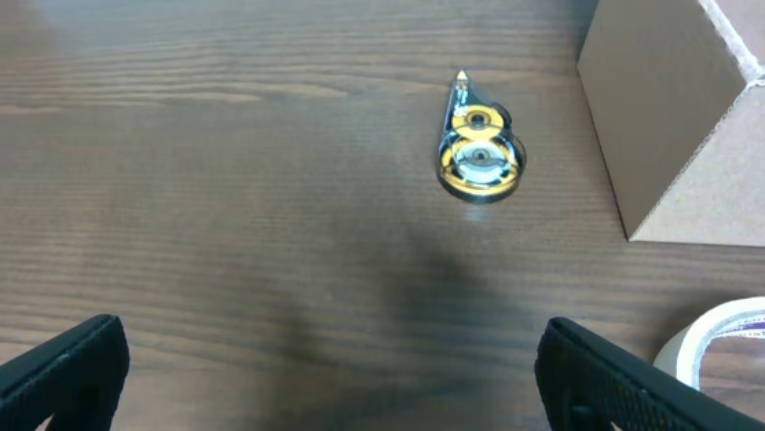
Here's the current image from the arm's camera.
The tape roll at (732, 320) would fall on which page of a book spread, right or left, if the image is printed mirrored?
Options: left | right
left
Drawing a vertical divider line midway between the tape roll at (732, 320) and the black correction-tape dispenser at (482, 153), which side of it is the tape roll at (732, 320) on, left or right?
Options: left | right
right
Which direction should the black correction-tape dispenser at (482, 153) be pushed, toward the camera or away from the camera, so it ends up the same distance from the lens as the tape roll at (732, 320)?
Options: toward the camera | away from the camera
toward the camera
